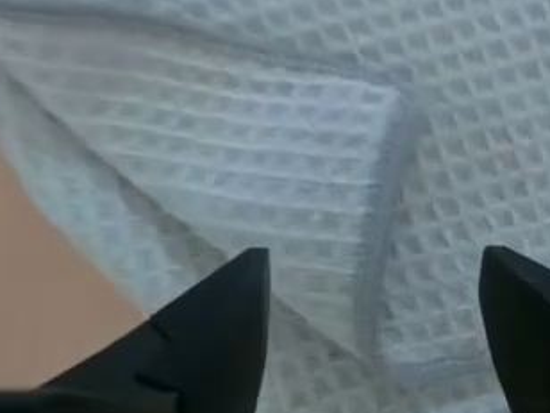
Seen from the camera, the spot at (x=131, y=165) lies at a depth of sixteen centimetres.
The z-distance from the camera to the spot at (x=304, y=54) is sixteen centimetres.
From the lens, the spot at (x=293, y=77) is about sixteen centimetres away.
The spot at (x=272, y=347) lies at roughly seventeen centimetres from the camera.
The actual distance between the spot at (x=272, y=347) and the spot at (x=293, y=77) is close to eight centimetres.
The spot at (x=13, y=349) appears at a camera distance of seventeen centimetres.
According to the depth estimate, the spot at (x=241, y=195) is sixteen centimetres from the camera.
